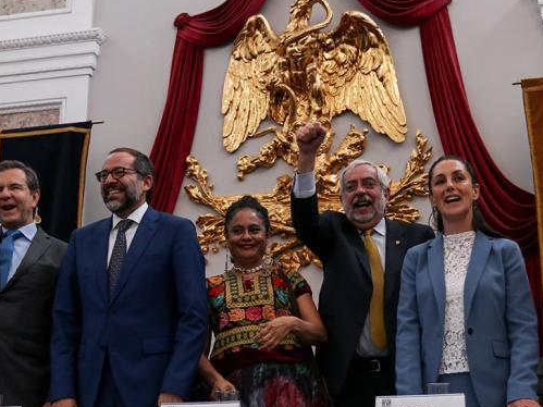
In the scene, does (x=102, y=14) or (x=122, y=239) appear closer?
(x=122, y=239)

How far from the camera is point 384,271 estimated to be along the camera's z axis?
281cm

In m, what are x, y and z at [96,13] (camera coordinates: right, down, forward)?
(-1.07, -1.16, 5.43)

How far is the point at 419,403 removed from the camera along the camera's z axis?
1.79 metres

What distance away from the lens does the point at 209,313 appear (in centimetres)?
275

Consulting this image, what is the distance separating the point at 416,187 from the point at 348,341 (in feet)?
6.34

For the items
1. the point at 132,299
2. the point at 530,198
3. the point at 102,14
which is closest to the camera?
the point at 132,299

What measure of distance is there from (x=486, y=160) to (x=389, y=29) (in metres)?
0.97

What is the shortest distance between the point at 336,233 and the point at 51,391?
3.37 ft

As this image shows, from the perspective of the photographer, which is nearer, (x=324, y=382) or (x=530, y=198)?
(x=324, y=382)

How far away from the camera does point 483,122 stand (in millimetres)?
4546

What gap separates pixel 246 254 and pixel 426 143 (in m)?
1.99

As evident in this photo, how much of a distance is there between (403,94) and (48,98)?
2.11 m

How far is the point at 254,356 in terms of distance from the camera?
2673mm

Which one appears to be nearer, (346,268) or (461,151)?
(346,268)

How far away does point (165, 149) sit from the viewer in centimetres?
495

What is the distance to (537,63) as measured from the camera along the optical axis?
15.0 ft

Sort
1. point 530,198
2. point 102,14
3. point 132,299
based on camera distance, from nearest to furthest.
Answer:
point 132,299, point 530,198, point 102,14

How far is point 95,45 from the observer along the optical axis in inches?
207

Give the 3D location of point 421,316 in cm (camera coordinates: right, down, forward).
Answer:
(42, 32, 247)

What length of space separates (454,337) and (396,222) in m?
0.64

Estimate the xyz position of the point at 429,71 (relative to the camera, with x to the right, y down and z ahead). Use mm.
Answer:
(831, -696, 4648)

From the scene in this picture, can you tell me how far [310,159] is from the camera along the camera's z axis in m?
2.77
